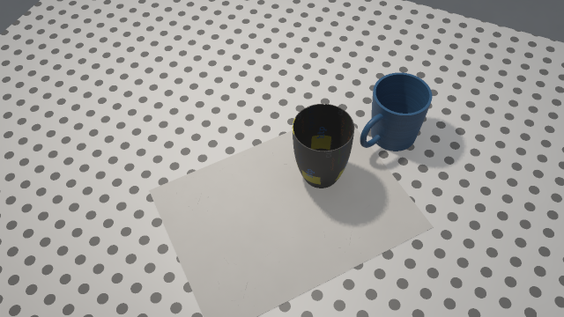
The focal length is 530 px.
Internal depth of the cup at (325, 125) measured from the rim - 0.115 m
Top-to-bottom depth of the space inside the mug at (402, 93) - 0.094 m
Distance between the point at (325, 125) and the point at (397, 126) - 0.108 m
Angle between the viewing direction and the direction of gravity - 36°
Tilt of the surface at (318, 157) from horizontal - 89°
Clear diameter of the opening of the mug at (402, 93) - 0.081 m
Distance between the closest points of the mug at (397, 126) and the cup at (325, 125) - 0.023 m
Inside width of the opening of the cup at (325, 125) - 0.085 m
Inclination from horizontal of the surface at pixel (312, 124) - 87°
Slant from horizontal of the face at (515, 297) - 0°
